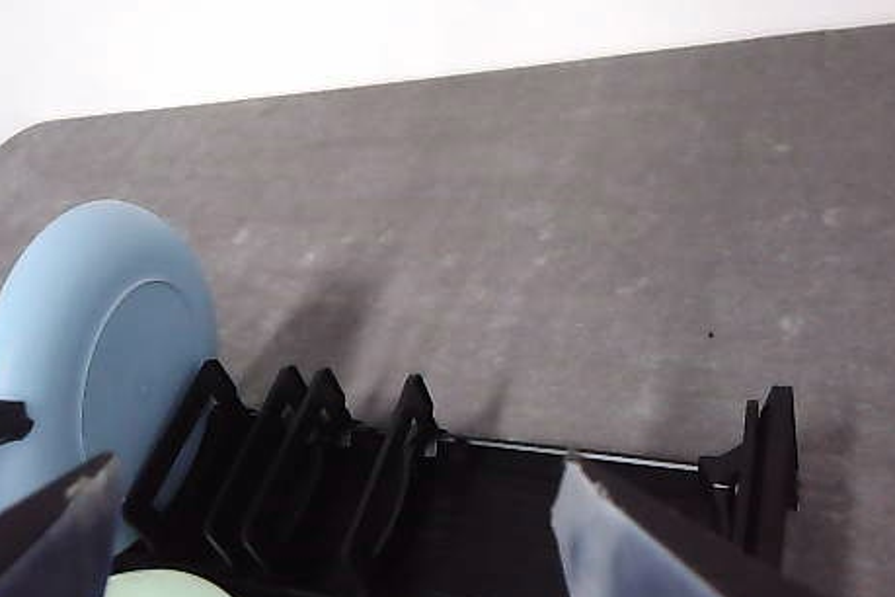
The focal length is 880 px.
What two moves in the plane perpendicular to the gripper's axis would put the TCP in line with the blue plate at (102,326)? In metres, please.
0.110 metres left, 0.085 metres down

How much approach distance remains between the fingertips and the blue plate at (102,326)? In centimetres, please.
about 26.2 centimetres

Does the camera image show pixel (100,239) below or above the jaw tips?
above

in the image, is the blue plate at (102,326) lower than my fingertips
no

